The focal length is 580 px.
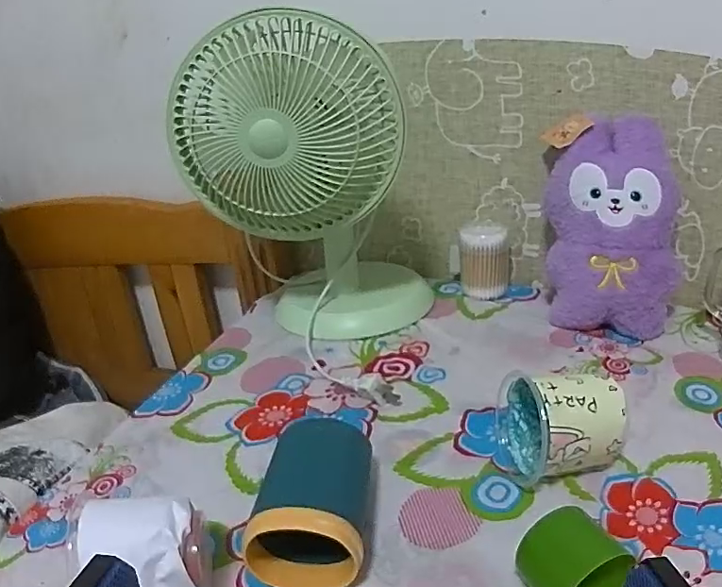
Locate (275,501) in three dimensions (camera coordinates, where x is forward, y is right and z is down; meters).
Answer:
(0.296, -0.047, 0.111)

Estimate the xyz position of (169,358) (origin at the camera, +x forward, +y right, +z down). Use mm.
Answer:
(943, -324, 102)

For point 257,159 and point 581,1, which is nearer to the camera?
point 257,159

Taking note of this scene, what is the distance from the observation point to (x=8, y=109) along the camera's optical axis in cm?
86.4

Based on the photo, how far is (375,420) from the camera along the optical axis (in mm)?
451

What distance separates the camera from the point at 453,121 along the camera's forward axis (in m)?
0.63

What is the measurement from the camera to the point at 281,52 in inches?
17.95

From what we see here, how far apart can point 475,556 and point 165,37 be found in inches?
28.65

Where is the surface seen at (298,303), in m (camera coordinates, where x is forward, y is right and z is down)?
(0.628, -0.067, 0.010)

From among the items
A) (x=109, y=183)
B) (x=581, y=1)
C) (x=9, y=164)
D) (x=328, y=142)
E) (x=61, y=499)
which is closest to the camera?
(x=61, y=499)

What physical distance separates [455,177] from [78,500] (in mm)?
508

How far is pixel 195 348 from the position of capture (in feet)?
2.84

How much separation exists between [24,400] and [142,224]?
0.41 meters

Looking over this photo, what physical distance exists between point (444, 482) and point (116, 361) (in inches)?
30.23

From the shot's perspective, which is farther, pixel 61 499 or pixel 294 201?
pixel 294 201

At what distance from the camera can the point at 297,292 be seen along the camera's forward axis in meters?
0.65

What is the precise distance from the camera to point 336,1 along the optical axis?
0.62 metres

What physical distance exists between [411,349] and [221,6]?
496mm

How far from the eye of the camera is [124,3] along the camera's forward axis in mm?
709

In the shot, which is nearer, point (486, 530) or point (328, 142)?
point (486, 530)

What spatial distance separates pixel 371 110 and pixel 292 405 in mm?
255

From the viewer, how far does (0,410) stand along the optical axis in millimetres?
848

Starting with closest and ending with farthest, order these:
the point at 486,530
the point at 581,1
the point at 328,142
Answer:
the point at 486,530 → the point at 328,142 → the point at 581,1
